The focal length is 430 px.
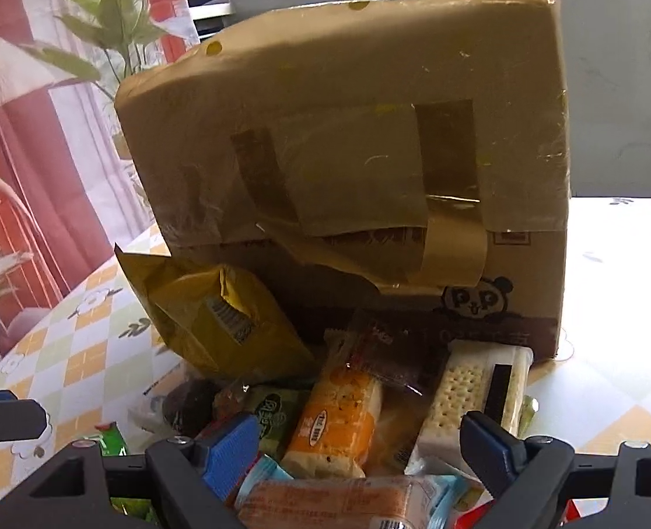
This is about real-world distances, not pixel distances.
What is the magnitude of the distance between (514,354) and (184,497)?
0.719 feet

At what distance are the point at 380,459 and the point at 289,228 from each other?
0.146 meters

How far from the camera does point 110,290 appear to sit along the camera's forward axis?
0.538m

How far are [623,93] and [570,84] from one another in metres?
0.194

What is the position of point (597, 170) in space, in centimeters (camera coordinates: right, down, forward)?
(95.3, -36.3, 131.0)

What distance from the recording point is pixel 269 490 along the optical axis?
0.186 metres

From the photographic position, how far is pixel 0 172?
1.636ft

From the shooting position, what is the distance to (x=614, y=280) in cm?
30.0

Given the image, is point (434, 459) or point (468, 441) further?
point (434, 459)

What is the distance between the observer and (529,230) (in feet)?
0.695

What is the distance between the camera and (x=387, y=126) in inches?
8.37

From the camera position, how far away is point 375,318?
0.286 metres

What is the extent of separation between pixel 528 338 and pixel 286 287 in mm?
167

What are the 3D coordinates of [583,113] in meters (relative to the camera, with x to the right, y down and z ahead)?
(0.849, -0.536, 1.224)

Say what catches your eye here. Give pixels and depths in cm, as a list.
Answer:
- orange cracker pack (336,422): 22.5 cm
- tan wafer pack (342,504): 16.6 cm
- white biscuit pack (472,399): 21.4 cm

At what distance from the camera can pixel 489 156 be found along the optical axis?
199 mm

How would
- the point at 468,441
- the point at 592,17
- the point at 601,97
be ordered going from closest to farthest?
the point at 468,441, the point at 592,17, the point at 601,97

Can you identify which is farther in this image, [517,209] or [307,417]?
[307,417]
